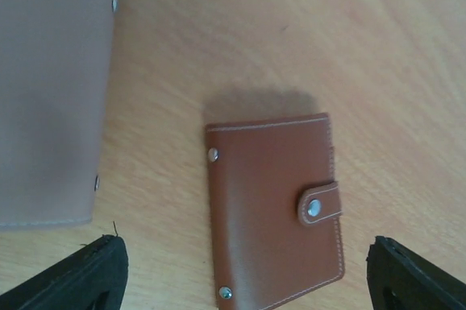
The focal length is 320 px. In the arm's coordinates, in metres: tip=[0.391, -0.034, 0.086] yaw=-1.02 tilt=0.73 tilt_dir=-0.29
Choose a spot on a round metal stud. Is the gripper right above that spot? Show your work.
Round metal stud: at (314, 206)
Where the gripper would land: (166, 210)
Offset right in the picture: about 0.078 m
Offset up in the picture: about -0.001 m
Picture right, in the arm's axes = (cos(yaw), sin(yaw)) = (cos(-1.02), sin(-1.02)) = (0.523, -0.852)
Picture up, in the arm's axes = (-sin(yaw), cos(yaw)) = (0.852, 0.523)
Move = offset right * picture right + offset up * picture up = 0.078 * (0.523, -0.852) + (-0.001) * (0.852, 0.523) = (0.040, -0.067) m
Goal = tip + move = (0.391, -0.034) + (0.040, -0.067) = (0.431, -0.101) m
Distance to move = sqrt(0.040^2 + (-0.067)^2) = 0.078 m
Lined up (within 0.02 m)? 0.078 >= 0.02, so no
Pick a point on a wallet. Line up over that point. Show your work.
Wallet: at (275, 202)
Where the gripper would land: (166, 210)
Offset right in the picture: about 0.054 m
Offset up in the picture: about 0.002 m
Picture right, in the arm's axes = (cos(yaw), sin(yaw)) = (cos(-1.02), sin(-1.02)) = (0.523, -0.852)
Picture up, in the arm's axes = (-sin(yaw), cos(yaw)) = (0.852, 0.523)
Move = offset right * picture right + offset up * picture up = 0.054 * (0.523, -0.852) + 0.002 * (0.852, 0.523) = (0.030, -0.045) m
Goal = tip + move = (0.391, -0.034) + (0.030, -0.045) = (0.421, -0.079) m
Distance to move = sqrt(0.030^2 + (-0.045)^2) = 0.054 m
Lined up already (within 0.02 m)? 0.054 >= 0.02, so no
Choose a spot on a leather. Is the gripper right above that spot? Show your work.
Leather: at (51, 14)
Where the gripper would land: (166, 210)
Offset right in the picture: about -0.051 m
Offset up in the picture: about 0.079 m
Picture right, in the arm's axes = (cos(yaw), sin(yaw)) = (cos(-1.02), sin(-1.02)) = (0.523, -0.852)
Picture up, in the arm's axes = (-sin(yaw), cos(yaw)) = (0.852, 0.523)
Move = offset right * picture right + offset up * picture up = -0.051 * (0.523, -0.852) + 0.079 * (0.852, 0.523) = (0.041, 0.085) m
Goal = tip + move = (0.391, -0.034) + (0.041, 0.085) = (0.432, 0.051) m
Distance to move = sqrt(0.041^2 + 0.085^2) = 0.094 m
Lined up (within 0.02 m)? 0.094 >= 0.02, so no
